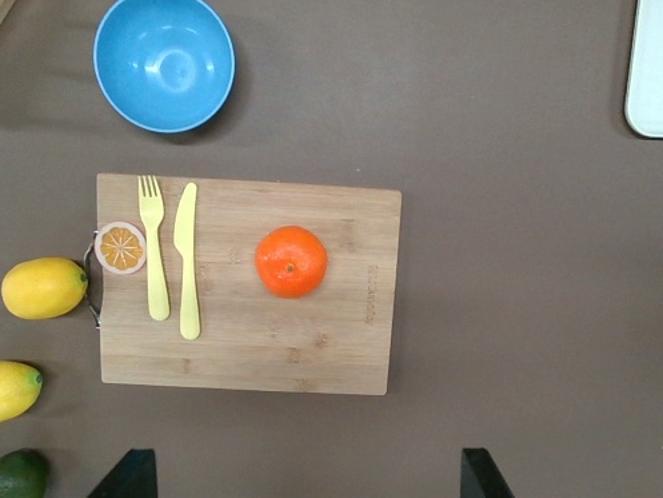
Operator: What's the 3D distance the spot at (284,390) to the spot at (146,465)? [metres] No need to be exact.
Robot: 0.47 m
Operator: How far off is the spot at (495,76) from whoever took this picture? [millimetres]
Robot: 566 mm
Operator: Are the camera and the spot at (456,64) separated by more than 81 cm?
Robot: No
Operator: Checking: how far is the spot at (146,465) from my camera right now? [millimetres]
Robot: 144 mm
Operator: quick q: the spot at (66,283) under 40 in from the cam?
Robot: Yes
